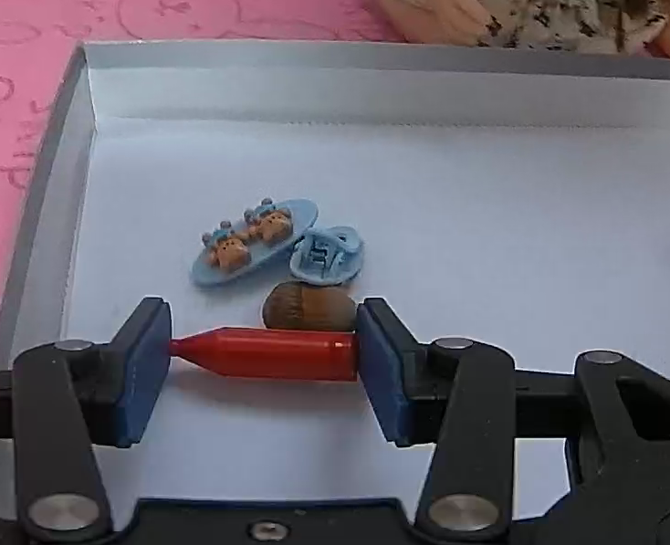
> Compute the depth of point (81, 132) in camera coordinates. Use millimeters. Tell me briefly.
The distance from the camera to point (81, 132) is 209 millimeters.
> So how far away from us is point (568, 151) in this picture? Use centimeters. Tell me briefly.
The camera sees point (568, 151) at a depth of 25.6 centimeters.
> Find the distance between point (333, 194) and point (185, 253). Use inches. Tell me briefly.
Point (333, 194) and point (185, 253) are 2.1 inches apart.
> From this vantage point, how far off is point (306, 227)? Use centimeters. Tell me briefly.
Point (306, 227) lies at roughly 19.5 centimeters from the camera.
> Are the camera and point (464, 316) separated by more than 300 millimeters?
No
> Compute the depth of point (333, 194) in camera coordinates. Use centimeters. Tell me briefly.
Point (333, 194) sits 22.2 centimeters from the camera.
